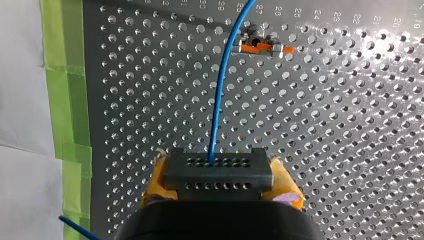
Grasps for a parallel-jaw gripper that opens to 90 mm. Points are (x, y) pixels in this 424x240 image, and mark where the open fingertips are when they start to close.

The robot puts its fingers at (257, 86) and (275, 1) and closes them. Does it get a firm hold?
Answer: Yes

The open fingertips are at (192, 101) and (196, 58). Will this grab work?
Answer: No

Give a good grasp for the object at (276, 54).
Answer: [[260, 69], [266, 21]]

